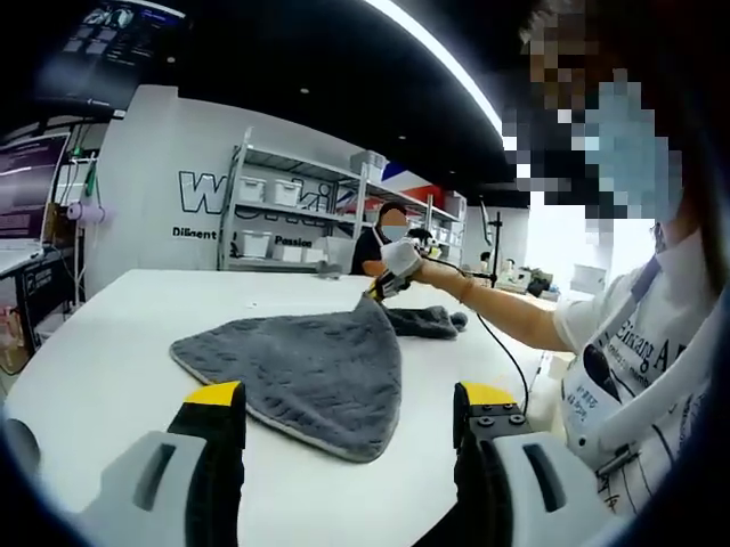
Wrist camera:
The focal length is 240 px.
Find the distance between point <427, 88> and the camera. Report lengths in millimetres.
Approx. 2026 millimetres.
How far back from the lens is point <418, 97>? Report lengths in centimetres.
Approx. 222.7 centimetres.
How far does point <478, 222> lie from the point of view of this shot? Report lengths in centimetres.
Approx. 549.3 centimetres.
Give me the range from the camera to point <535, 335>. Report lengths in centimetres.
Approx. 35.0 centimetres.
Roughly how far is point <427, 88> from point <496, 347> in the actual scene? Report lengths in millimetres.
Approx. 2800 millimetres.
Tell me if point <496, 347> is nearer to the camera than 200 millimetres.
No.
